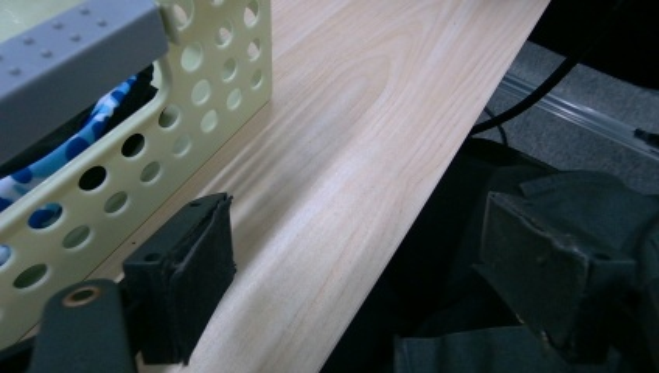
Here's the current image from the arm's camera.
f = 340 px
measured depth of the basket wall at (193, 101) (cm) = 11.9
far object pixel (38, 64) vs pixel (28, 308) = pixel (28, 308)
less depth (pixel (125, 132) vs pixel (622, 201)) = pixel (125, 132)
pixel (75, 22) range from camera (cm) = 6.6
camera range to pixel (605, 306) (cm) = 6.2
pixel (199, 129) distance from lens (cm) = 13.1
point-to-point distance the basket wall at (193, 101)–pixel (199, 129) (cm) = 1.4
